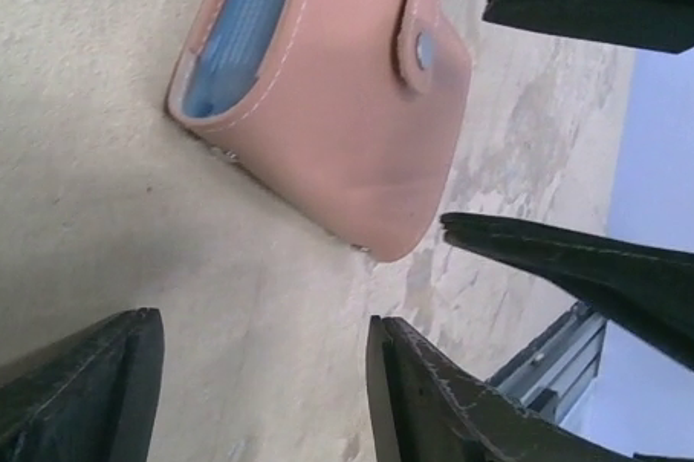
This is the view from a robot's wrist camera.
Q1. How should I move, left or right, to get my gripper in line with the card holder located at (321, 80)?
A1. right

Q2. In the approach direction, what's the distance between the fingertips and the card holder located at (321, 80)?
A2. approx. 0.041 m

